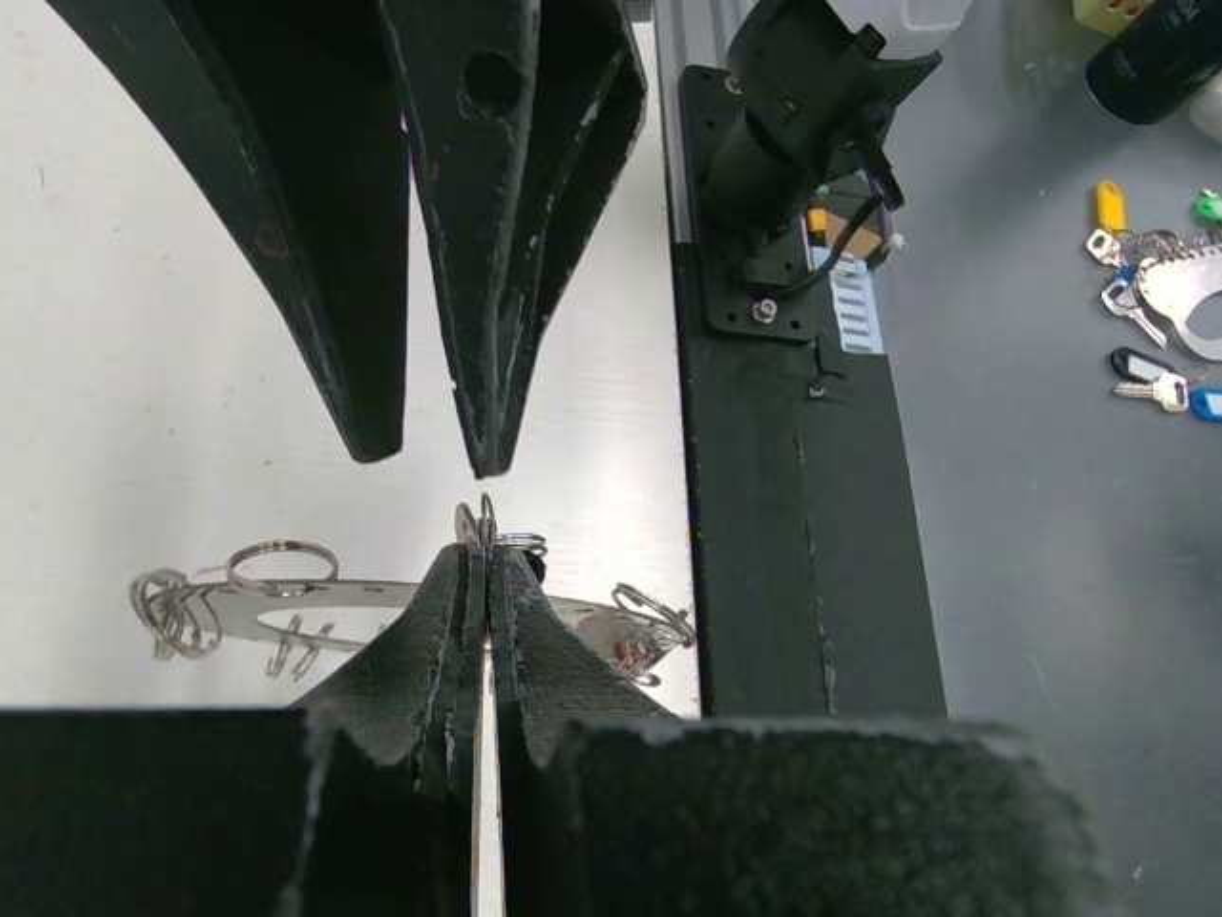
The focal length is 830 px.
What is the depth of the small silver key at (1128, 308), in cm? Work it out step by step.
Real span ~ 4.4 cm
Opposite edges: (1111, 285), (1152, 340)
Span in pixels = sqrt((1152 - 1111)**2 + (340 - 285)**2) = 69 px
Distance = focal length * real span / span in pixels = 830 * 4.4 / 69 = 52.9 cm
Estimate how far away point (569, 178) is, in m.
0.15
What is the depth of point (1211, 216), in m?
0.59
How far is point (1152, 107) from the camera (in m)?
0.60
